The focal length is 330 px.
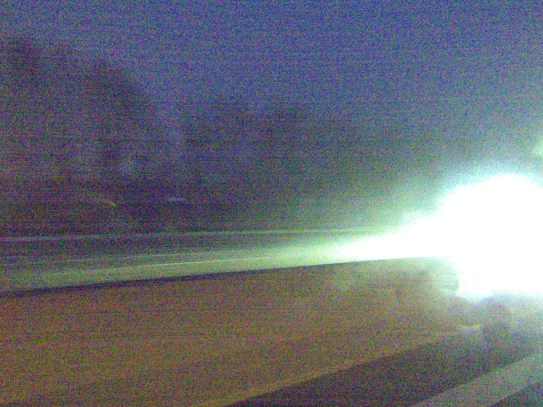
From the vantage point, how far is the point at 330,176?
168ft

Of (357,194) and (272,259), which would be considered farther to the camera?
(357,194)

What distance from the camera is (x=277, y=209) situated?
1577 inches

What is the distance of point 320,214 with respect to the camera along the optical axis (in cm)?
4198

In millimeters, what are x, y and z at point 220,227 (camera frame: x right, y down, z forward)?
(-5021, 2252, 33490)

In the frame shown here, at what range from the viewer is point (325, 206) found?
44.2 meters

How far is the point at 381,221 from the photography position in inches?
1780

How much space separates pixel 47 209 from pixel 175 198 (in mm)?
11101

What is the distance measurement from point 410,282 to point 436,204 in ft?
195

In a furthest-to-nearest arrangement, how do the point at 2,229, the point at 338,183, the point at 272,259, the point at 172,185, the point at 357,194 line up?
the point at 357,194
the point at 338,183
the point at 172,185
the point at 2,229
the point at 272,259

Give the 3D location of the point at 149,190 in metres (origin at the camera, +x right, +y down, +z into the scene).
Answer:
(-12.71, -1.35, 35.43)

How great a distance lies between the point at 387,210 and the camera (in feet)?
160

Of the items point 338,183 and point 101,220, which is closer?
point 101,220

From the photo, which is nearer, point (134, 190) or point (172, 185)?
point (134, 190)

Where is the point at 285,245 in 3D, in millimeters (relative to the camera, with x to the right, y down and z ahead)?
(866, 2468, 20687)

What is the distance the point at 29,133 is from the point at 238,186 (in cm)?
2296

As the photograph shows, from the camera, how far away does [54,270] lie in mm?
11434

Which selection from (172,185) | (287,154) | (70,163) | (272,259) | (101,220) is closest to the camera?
(272,259)

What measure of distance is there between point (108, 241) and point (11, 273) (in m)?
16.2

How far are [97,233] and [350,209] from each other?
31235 millimetres

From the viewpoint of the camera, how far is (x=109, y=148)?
3702cm

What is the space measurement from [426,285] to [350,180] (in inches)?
1706

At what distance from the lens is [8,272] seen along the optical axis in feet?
34.8
